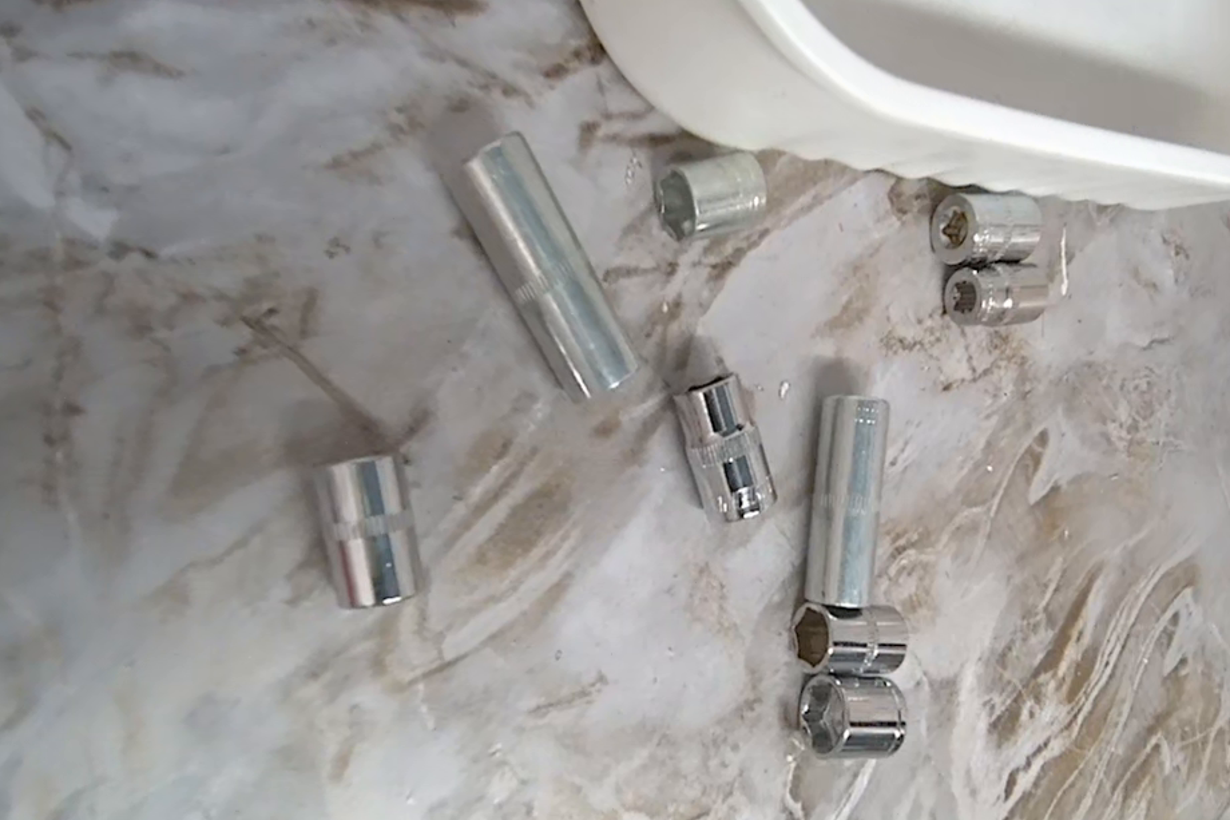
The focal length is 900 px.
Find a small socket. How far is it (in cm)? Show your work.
Pixel: (981, 224)
Endpoints: (929, 228), (1042, 228)
Span in the image = 1042 - 929 = 113 px
True span ≈ 3.0 cm
Distance from the camera = focal length · true span / span in the image = 900 · 3.0 / 113 = 23.9 cm
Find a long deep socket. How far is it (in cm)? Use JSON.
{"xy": [500, 185], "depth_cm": 16.4}
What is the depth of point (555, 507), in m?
0.191
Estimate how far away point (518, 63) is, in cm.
17.9
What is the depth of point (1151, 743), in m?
0.312
